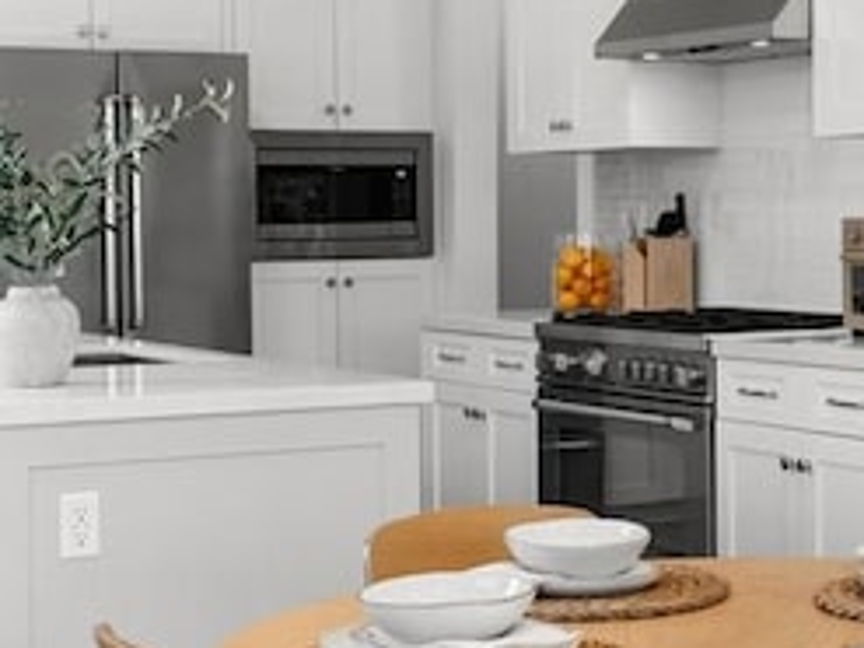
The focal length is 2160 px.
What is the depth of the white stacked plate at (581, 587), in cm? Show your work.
Opposite edges: (479, 568), (660, 569)
True size ≈ 23.5 cm
Size in pixels = √((660 - 479)² + (569 - 568)²) = 181 px
Distance from the camera = focal length × true size / size in pixels = 2160 × 23.5 / 181 = 280.4 cm
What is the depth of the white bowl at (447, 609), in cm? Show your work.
Opposite edges: (363, 614), (535, 594)
True size ≈ 18.9 cm
Size in pixels = √((535 - 363)² + (614 - 594)²) = 173 px
Distance from the camera = focal length × true size / size in pixels = 2160 × 18.9 / 173 = 236.0 cm
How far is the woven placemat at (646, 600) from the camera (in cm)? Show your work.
Opposite edges: (533, 612), (728, 579)
True size ≈ 25.3 cm
Size in pixels = √((728 - 533)² + (612 - 579)²) = 198 px
Distance from the camera = focal length × true size / size in pixels = 2160 × 25.3 / 198 = 276.0 cm
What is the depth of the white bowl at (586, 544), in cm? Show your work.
Opposite edges: (506, 548), (650, 541)
True size ≈ 18.8 cm
Size in pixels = √((650 - 506)² + (548 - 541)²) = 144 px
Distance from the camera = focal length × true size / size in pixels = 2160 × 18.8 / 144 = 282.0 cm
